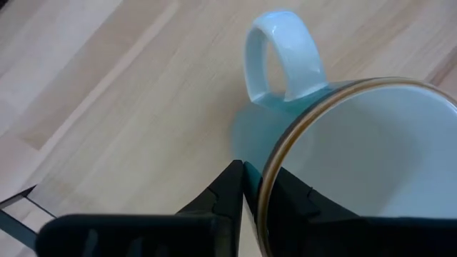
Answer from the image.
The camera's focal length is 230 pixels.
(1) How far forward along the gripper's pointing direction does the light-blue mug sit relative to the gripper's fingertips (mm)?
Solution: 5 mm.
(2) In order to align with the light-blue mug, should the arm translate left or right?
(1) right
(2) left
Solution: 1
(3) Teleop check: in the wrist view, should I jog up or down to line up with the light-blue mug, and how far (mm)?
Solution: Up 16 mm.
